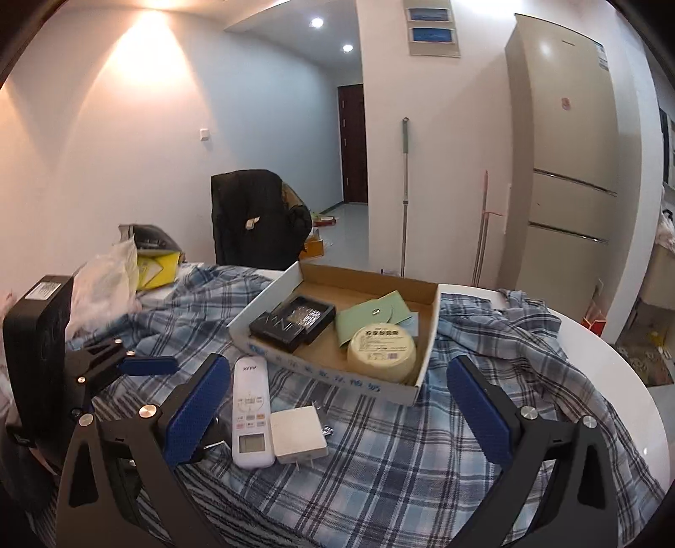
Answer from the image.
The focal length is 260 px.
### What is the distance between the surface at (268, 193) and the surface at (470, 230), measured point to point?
I get 127 cm.

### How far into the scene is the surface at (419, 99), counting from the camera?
Roughly 124 cm from the viewpoint.

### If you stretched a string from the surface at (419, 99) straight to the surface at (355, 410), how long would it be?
166 cm

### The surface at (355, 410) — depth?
It's about 24 cm away.

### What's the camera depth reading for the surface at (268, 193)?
143 cm from the camera.

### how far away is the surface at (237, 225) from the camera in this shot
About 149 cm.

